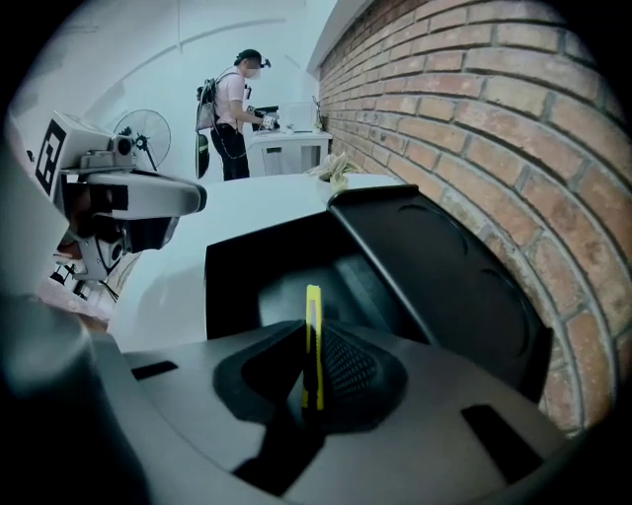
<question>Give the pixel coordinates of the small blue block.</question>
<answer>I can't tell, because I don't see any small blue block.</answer>
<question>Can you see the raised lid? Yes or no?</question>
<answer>Yes.</answer>
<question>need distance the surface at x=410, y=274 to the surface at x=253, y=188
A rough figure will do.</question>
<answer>Looks like 365 mm.</answer>
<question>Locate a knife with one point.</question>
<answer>I can't see the knife here.</answer>
